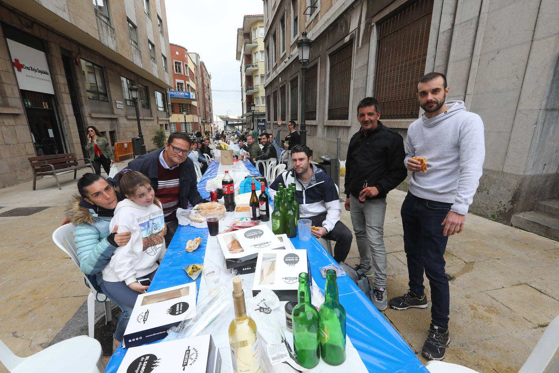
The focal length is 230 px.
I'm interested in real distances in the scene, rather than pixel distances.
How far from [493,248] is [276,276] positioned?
150 inches

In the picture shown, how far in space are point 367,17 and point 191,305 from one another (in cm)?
865

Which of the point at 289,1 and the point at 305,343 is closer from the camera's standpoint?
the point at 305,343

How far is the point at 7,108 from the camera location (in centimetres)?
712

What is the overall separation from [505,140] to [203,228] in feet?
16.3

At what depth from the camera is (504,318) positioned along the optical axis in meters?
2.25

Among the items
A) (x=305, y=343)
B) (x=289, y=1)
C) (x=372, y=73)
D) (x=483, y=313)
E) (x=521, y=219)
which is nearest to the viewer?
(x=305, y=343)

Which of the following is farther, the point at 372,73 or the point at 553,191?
the point at 372,73

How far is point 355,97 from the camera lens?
307 inches

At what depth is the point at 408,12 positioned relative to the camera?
5520mm

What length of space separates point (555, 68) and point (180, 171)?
5.44 meters

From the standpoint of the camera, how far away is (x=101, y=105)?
1257 cm

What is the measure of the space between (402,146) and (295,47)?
13.1 m

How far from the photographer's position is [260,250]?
162 centimetres

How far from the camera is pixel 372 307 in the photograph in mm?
1254

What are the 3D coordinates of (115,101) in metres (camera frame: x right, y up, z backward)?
(-9.82, 5.11, -13.66)

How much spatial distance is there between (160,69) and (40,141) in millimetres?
13215

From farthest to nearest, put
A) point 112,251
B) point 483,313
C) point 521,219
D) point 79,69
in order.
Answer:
1. point 79,69
2. point 521,219
3. point 483,313
4. point 112,251

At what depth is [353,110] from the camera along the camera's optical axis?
7949 mm

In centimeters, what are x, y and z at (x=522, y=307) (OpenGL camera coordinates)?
(252, -125, -236)

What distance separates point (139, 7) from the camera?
15.2m

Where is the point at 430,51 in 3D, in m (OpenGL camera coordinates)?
(3.23, 2.89, -4.89)

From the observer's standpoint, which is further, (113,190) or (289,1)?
(289,1)
